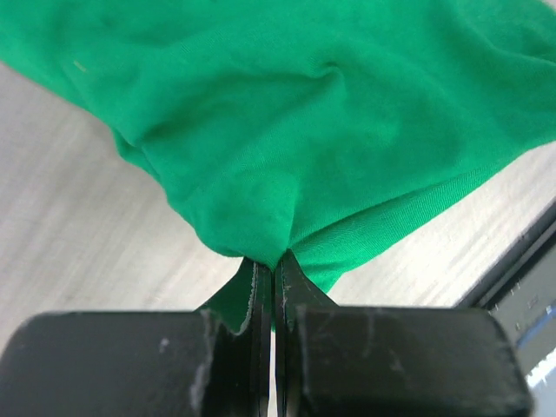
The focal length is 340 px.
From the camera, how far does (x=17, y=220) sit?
21.0cm

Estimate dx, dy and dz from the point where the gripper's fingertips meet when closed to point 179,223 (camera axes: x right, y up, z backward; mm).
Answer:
(-64, 9, -83)

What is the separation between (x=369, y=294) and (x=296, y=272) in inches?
7.89

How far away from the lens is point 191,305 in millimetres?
256

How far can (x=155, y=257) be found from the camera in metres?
0.237

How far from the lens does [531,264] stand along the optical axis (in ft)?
1.056

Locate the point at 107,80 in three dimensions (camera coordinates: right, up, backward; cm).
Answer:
(-9.1, 6.9, -18.0)

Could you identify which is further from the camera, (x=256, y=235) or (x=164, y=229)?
(x=164, y=229)

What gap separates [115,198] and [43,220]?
46mm

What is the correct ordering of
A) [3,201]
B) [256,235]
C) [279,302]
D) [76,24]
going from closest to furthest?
[279,302], [256,235], [76,24], [3,201]

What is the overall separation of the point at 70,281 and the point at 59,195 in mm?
61

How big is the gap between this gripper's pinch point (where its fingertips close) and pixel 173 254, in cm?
11.5

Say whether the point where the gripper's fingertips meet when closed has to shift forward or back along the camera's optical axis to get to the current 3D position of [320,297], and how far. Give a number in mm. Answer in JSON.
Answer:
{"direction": "back", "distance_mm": 61}

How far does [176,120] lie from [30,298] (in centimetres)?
16.4

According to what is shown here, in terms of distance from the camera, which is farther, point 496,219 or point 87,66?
point 496,219

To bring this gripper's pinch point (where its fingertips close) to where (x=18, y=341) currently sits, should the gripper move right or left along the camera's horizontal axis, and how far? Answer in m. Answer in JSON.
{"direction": "left", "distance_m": 0.022}

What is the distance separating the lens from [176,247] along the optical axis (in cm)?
23.8

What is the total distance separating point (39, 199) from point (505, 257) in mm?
374

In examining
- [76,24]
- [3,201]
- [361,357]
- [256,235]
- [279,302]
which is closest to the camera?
[361,357]

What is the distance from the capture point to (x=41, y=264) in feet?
0.729

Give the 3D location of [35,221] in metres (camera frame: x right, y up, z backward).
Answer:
(-0.154, -0.007, -0.213)

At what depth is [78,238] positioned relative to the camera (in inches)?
8.73

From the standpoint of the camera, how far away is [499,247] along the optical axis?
30.2cm

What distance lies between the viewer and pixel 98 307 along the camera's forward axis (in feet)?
0.789

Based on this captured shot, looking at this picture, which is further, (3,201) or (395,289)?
(395,289)

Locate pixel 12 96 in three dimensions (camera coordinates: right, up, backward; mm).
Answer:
(-149, 63, -188)

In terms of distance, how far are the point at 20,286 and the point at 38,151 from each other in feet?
0.306
